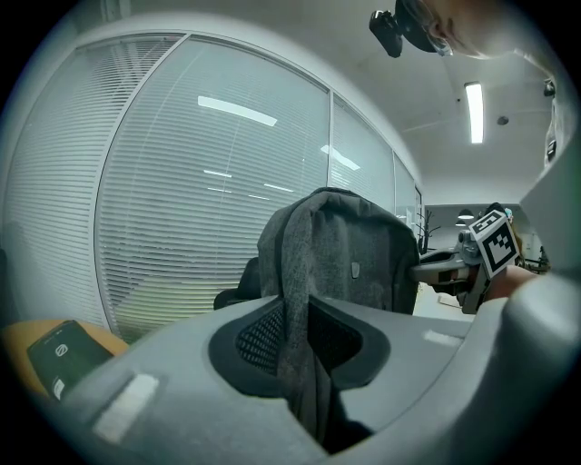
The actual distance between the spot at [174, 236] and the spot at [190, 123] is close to 47.1 cm.
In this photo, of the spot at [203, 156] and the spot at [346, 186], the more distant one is the spot at [346, 186].
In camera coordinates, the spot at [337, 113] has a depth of 80.3 cm.
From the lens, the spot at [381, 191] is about 111.8 cm away.
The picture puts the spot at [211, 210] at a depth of 49.3 cm.
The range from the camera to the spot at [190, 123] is 40.1 cm.
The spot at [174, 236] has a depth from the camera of 42.5 cm.
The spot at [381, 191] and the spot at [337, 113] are 77.3 cm apart.
